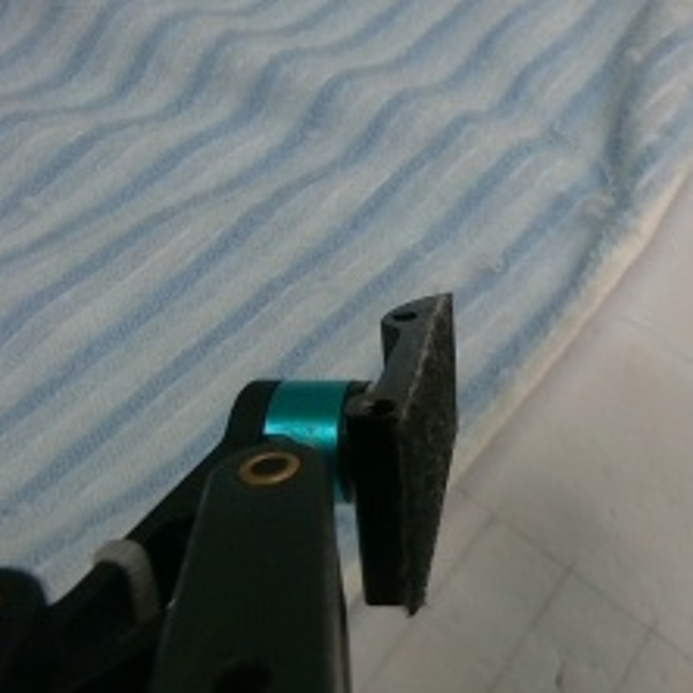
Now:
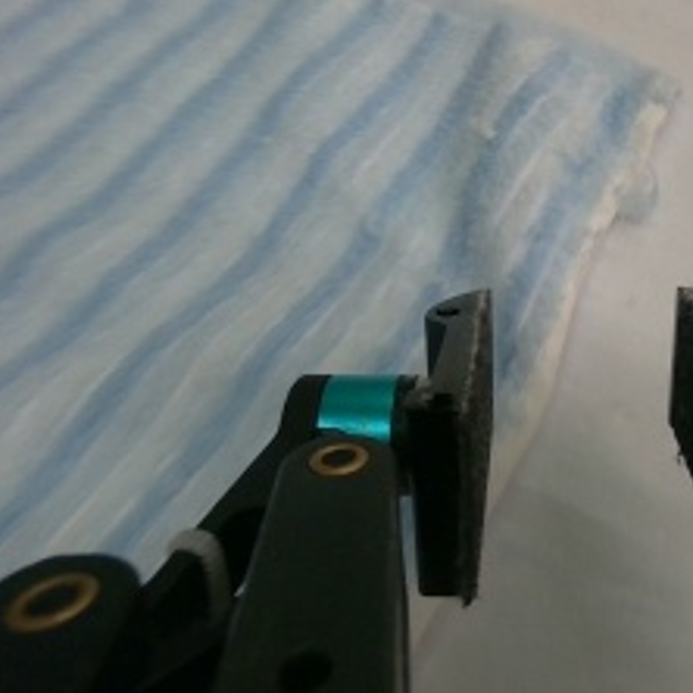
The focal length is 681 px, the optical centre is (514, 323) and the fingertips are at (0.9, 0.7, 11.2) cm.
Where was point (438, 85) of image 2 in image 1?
[607, 37]
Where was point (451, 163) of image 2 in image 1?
[613, 89]
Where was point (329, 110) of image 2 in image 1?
[530, 45]
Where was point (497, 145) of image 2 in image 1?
[645, 70]
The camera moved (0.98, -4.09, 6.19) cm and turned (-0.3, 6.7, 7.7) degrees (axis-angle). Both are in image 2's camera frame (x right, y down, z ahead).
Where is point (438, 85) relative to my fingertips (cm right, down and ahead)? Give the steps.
Match in image 1: (607, 37)
Lens distortion: small
With the camera's turn undone = (607, 37) rotated by (0.3, -6.7, -7.7) degrees = (488, 30)
Disparity in y = 30 - 85 = -55 px
Pixels from centre = 30 - 323 = -293 px
Depth = (focal length × move down - pixels from centre × move ahead) / disparity = (681 × (-4.09) - (-293) × 6.19) / (-55) = (-2785.29 - (-1813.67)) / (-55) = -971.62 / (-55) = 17.7 cm
Right of the camera = (x - centre x) × depth / focal length = (438 - 514) × 17.7 / 681 = -2.0 cm
Down from the camera = (y - centre y) × depth / focal length = (85 - 323) × 17.7 / 681 = -6.2 cm
Offset = (right, down, depth) - fingertips = (-2.0, -6.2, 17.7) - (0.9, 0.7, 11.2) = (-2.9, -6.9, 6.5) cm
Would the fingertips close on that exact spot? no
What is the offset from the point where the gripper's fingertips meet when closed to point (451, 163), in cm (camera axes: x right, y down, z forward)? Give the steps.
Match in image 1: (613, 89)
Lens distortion: small
With the camera's turn undone = (613, 89) rotated by (0.3, -6.7, -7.7) degrees = (501, 81)
Disparity in y = 81 - 163 = -82 px
Pixels from centre = 81 - 323 = -242 px
Depth = (focal length × move down - pixels from centre × move ahead) / disparity = (681 × (-4.09) - (-242) × 6.19) / (-82) = (-2785.29 - (-1497.98)) / (-82) = -1287.31 / (-82) = 15.7 cm
Right of the camera = (x - centre x) × depth / focal length = (451 - 514) × 15.7 / 681 = -1.5 cm
Down from the camera = (y - centre y) × depth / focal length = (163 - 323) × 15.7 / 681 = -3.7 cm
Offset = (right, down, depth) - fingertips = (-1.5, -3.7, 15.7) - (0.9, 0.7, 11.2) = (-2.4, -4.4, 4.5) cm
Would the fingertips close on that exact spot? no
